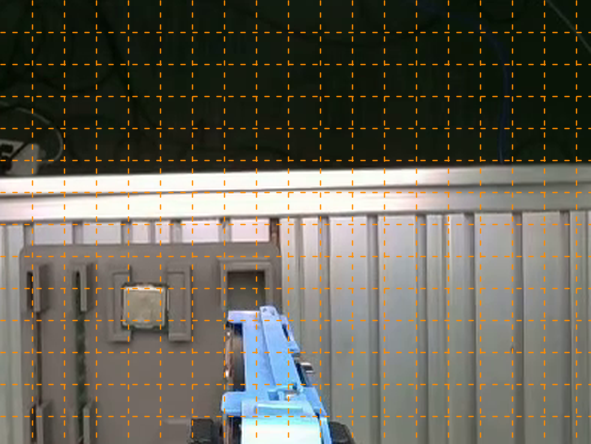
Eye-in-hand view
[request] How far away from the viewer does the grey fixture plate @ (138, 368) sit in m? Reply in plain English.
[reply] The depth of the grey fixture plate @ (138, 368) is 0.459 m.
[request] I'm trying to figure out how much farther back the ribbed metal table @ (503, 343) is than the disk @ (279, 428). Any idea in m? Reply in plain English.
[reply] The camera's distance to the ribbed metal table @ (503, 343) is greater than its distance to the disk @ (279, 428) by 0.375 m.
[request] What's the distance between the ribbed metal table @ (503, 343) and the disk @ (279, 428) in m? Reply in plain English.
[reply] The vector from the ribbed metal table @ (503, 343) to the disk @ (279, 428) has a length of 0.417 m.
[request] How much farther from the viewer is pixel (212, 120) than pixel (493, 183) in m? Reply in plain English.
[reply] In this image, pixel (212, 120) is behind pixel (493, 183) by roughly 0.801 m.
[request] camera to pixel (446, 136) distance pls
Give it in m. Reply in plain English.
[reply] From the viewpoint of this photo, pixel (446, 136) is 1.366 m away.
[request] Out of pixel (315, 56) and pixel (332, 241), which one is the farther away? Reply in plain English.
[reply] Given pixel (315, 56) and pixel (332, 241), the farther one from the lens is pixel (315, 56).
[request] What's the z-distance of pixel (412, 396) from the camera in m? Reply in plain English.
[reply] Pixel (412, 396) has a depth from the camera of 0.497 m.
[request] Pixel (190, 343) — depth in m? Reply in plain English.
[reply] In camera coordinates, pixel (190, 343) has a depth of 0.463 m.
